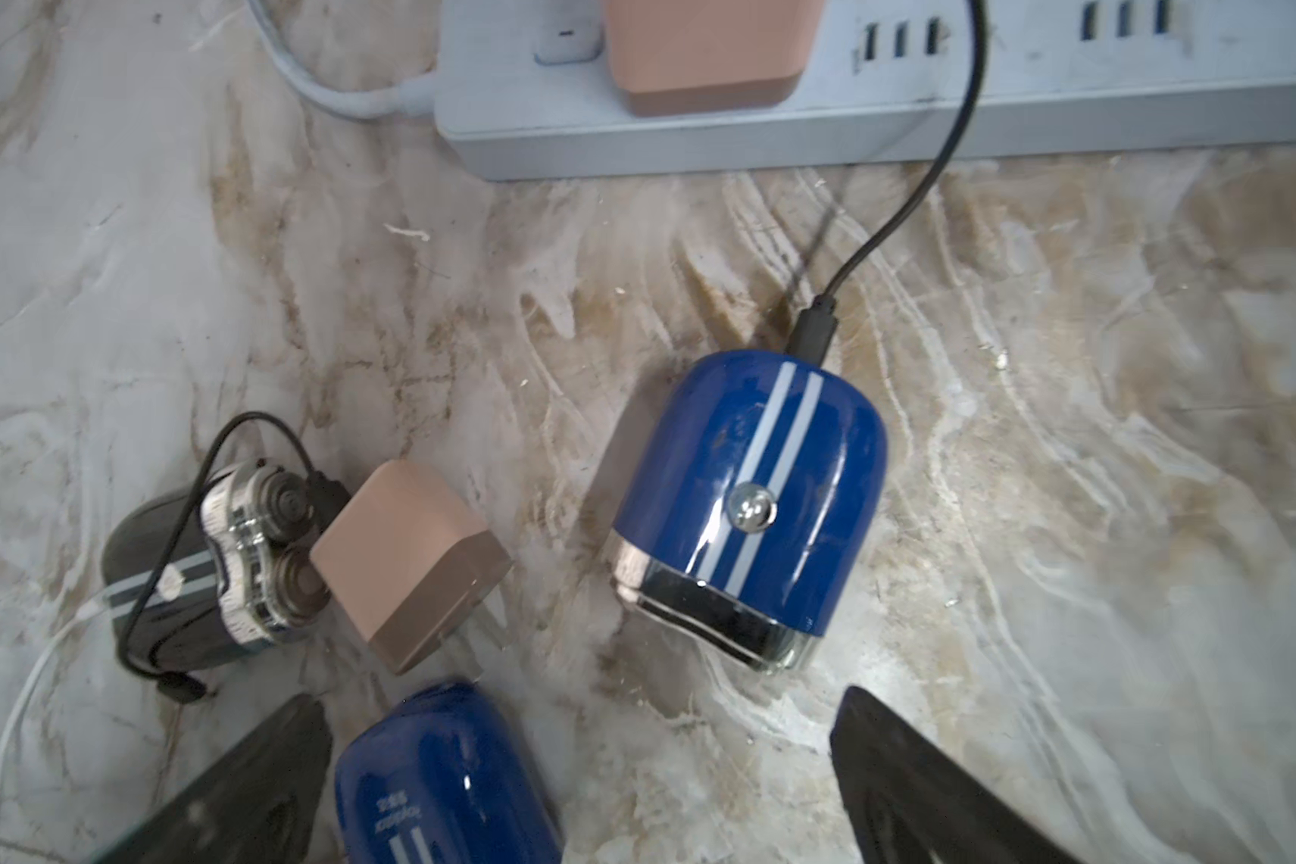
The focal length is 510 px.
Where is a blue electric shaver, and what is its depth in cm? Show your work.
Location: (747, 512)
Opposite edges: (692, 635), (814, 366)
Span in the image = √((814 - 692)² + (635 - 366)²) = 295 px
Real span ≈ 6.4 cm
Distance = focal length · real span / span in the image = 510 · 6.4 / 295 = 11.1 cm
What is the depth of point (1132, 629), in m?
0.126
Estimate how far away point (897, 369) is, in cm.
13.8
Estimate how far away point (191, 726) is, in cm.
18.7
